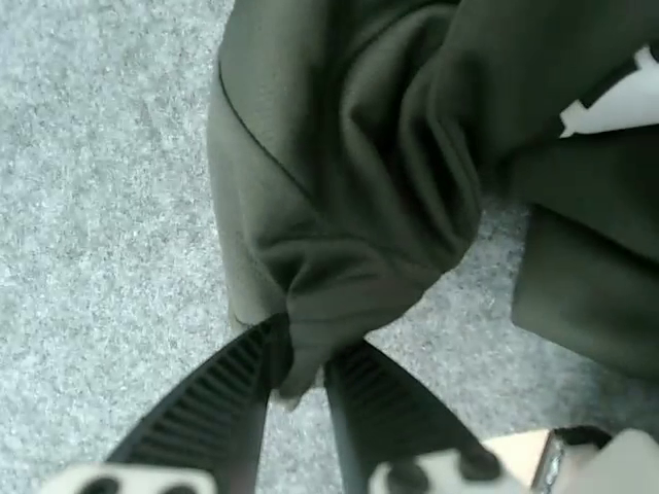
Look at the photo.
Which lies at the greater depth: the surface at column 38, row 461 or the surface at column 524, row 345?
surface at column 38, row 461

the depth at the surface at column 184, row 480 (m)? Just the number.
0.072

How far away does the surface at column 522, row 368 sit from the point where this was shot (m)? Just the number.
0.154

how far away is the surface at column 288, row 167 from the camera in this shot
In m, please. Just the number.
0.131

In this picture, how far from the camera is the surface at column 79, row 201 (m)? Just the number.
0.200

